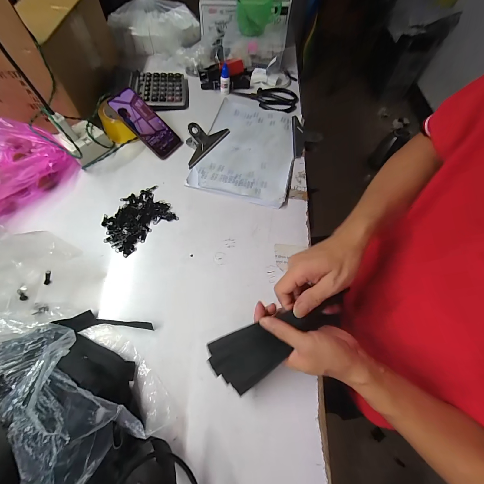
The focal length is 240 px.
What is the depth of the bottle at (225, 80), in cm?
64.1
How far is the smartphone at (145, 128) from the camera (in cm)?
54.5
